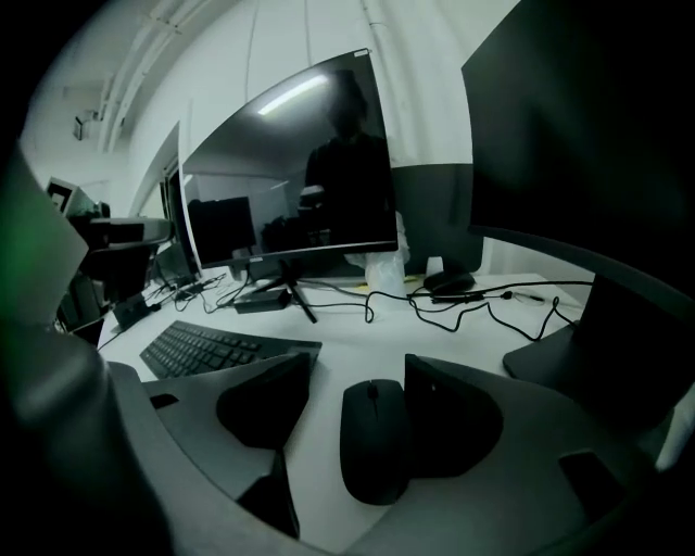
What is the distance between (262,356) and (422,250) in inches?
14.06

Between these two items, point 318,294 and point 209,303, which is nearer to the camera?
point 318,294

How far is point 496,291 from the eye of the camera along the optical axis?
0.267m

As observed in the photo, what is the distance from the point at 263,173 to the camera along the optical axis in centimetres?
26.7

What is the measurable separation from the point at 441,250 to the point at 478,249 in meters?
0.086

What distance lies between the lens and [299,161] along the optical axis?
242 mm

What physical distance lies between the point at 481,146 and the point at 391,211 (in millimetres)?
187

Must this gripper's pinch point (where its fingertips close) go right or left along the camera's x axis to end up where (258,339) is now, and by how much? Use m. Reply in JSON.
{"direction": "left", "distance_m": 0.128}

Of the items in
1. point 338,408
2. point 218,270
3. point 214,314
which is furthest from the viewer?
point 218,270

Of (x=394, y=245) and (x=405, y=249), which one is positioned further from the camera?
(x=405, y=249)

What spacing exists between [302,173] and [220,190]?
247 mm

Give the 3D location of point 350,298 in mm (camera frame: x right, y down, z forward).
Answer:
(-7, 45, 346)

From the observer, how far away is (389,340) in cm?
21.8

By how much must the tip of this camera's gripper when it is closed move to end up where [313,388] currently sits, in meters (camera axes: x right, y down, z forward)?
(-0.038, 0.073, 0.056)

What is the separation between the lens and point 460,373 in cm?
6.0

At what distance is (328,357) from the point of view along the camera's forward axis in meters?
0.203

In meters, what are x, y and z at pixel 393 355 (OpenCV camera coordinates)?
(0.050, 0.099, 0.192)

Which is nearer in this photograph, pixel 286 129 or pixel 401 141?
pixel 286 129

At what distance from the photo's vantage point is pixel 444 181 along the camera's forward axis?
27.9 centimetres

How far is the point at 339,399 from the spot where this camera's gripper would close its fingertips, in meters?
0.085

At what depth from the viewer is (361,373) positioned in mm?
175

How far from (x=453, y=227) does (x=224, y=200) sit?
533 mm

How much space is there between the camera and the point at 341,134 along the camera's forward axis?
20.8 centimetres

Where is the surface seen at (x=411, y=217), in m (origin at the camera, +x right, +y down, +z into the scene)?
(0.122, -0.126, 0.328)

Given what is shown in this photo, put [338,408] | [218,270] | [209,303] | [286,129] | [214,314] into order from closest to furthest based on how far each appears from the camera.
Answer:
[338,408] < [286,129] < [214,314] < [209,303] < [218,270]

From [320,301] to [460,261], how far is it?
0.327 meters

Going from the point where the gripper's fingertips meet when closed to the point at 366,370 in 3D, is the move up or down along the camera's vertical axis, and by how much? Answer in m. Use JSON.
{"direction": "down", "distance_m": 0.057}
